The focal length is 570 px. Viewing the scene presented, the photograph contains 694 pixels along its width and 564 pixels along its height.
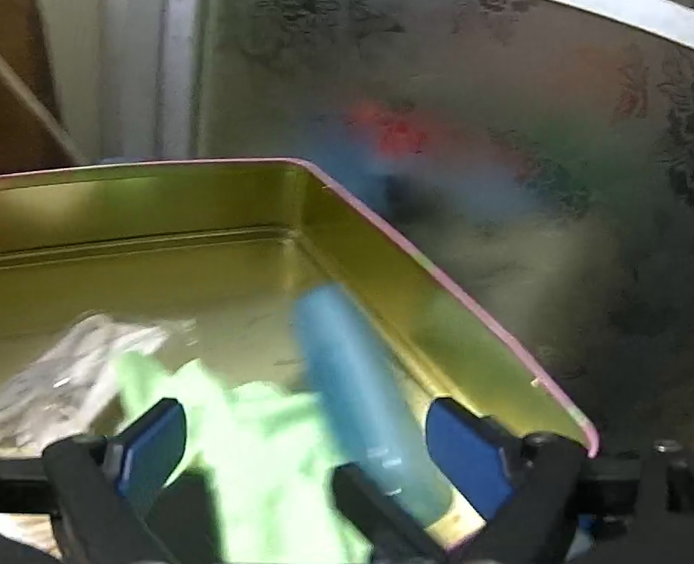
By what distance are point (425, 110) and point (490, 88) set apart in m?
0.050

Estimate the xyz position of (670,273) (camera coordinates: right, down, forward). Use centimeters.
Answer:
(20.2, -0.5, 31.0)

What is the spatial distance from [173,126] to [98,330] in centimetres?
30.6

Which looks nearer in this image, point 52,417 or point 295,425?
point 52,417

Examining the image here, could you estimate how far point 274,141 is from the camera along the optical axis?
0.458 m

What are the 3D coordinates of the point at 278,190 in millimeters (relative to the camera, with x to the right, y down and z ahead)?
(-48, -64, 392)

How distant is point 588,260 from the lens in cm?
34.1

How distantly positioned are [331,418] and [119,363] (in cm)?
9.9

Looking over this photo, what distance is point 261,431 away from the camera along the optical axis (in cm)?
23.1

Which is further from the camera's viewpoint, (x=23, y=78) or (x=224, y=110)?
(x=224, y=110)

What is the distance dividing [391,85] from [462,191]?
0.291ft

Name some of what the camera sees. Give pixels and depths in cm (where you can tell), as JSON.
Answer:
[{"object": "gold-lined pink tin", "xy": [374, 225], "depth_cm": 32.7}, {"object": "clear plastic packet", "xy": [74, 371]}, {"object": "green cloth", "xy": [256, 439], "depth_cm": 22.7}, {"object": "frosted glass door", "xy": [604, 60]}, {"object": "light blue oblong case", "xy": [362, 394]}]

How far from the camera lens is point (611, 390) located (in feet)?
1.179

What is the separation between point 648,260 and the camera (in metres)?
0.316

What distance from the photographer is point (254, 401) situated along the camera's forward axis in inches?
10.06

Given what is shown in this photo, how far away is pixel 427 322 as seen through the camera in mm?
298

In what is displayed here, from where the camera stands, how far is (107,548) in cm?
6.1

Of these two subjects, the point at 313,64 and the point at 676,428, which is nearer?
the point at 676,428
